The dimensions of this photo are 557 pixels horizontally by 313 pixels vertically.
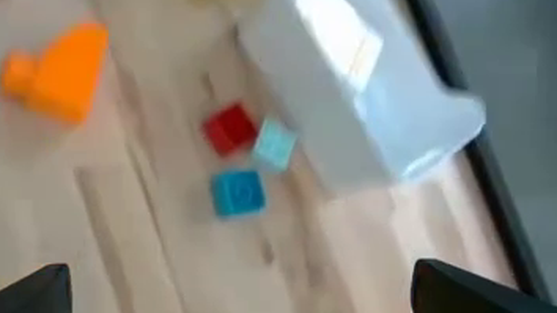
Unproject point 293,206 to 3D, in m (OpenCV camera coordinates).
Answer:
(0.011, 0.042, 0.430)

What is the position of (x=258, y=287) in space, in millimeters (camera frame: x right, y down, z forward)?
(-15, 100, 388)

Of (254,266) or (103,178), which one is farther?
(254,266)

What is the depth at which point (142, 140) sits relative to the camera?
1.217 ft

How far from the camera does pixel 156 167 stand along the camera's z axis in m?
0.371

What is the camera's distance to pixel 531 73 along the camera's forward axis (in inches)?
96.20

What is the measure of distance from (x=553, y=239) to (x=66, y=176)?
2.268m

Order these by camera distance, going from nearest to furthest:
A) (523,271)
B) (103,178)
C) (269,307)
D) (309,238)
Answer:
(103,178) → (269,307) → (309,238) → (523,271)

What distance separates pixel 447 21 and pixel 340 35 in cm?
191.1

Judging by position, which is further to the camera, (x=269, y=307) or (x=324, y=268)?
(x=324, y=268)

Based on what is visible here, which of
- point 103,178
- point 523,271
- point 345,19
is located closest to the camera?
point 103,178

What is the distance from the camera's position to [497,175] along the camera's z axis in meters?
0.566

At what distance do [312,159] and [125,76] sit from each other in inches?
6.66

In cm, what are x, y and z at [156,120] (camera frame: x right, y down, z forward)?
(-9.2, -2.7, 38.3)

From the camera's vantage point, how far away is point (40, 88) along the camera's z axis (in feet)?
1.015

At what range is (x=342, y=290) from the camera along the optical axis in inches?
16.99

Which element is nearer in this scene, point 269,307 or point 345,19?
point 269,307

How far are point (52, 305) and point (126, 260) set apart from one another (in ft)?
0.858

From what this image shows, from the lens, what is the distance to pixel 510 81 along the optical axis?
7.679 feet

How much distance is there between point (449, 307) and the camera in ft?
0.318

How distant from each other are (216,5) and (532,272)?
1.354 ft

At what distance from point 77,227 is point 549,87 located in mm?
2570

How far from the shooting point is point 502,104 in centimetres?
227.1
